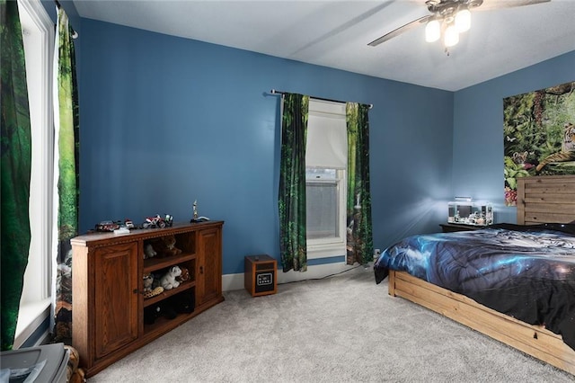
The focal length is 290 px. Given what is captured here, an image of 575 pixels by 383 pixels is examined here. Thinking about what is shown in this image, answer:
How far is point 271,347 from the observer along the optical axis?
2.01 metres

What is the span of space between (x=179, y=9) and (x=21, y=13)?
1116mm

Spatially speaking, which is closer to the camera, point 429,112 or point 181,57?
point 181,57

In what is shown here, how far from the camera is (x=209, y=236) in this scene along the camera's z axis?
271cm

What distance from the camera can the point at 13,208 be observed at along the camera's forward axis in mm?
1209

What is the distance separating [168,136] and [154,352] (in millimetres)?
1929

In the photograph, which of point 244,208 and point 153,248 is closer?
point 153,248

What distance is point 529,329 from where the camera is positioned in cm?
188

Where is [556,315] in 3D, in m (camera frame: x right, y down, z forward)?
(1.59, 0.73, 1.70)

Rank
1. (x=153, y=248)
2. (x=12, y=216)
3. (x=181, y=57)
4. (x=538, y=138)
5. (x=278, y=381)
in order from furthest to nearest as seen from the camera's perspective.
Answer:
(x=538, y=138) → (x=181, y=57) → (x=153, y=248) → (x=278, y=381) → (x=12, y=216)

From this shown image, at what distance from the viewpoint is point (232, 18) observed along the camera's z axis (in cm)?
262

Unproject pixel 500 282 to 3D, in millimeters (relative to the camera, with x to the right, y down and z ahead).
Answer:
(1467, 627, 1982)

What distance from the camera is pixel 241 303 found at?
109 inches

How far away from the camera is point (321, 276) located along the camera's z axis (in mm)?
3621

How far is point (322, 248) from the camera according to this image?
368 cm

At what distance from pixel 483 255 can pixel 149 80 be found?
10.8 feet

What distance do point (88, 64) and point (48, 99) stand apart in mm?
784

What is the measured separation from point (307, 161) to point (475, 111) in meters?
2.73

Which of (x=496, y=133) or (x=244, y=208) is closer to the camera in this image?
(x=244, y=208)

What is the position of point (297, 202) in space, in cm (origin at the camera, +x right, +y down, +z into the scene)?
(12, 13, 334)

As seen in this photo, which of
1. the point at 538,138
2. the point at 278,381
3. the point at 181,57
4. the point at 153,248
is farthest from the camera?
the point at 538,138

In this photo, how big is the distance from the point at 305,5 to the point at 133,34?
1.67 meters

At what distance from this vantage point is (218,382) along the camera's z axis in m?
1.65
